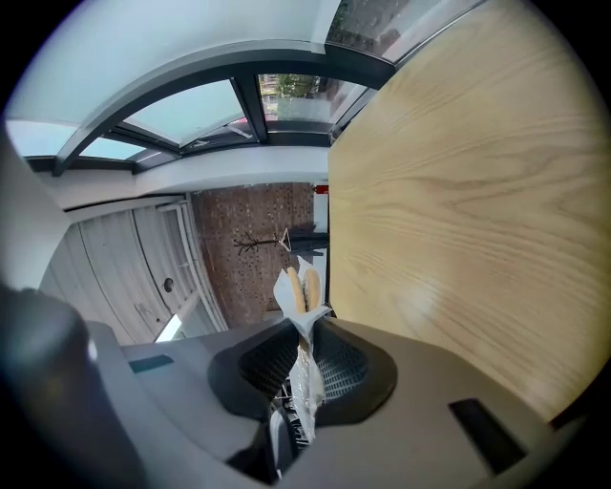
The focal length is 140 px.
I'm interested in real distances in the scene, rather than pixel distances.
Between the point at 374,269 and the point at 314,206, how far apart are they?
2399mm

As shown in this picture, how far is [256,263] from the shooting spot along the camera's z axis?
275.6 centimetres

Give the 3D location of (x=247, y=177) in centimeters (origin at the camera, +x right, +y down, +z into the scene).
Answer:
(-65.4, -76.0, 143.3)

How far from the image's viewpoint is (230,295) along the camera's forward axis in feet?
9.482

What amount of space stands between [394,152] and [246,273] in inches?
119.39

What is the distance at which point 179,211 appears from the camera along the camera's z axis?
1.807m

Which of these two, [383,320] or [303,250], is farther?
[303,250]

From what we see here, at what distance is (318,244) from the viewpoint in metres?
2.493

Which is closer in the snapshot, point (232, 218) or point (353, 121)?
point (353, 121)

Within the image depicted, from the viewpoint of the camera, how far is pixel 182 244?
234.5 centimetres

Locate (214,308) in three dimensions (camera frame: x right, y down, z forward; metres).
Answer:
(-1.980, 1.330, 2.631)

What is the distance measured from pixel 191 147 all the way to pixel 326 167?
4.314 feet

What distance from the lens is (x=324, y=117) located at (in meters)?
1.091

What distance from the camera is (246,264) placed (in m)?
2.729

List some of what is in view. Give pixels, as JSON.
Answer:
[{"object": "counter", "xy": [476, 192]}, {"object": "bag", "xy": [285, 294]}]

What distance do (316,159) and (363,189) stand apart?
1.227 meters

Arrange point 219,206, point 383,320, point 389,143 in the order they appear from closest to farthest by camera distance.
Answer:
1. point 389,143
2. point 383,320
3. point 219,206

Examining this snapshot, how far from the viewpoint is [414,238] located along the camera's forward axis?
16.6 centimetres
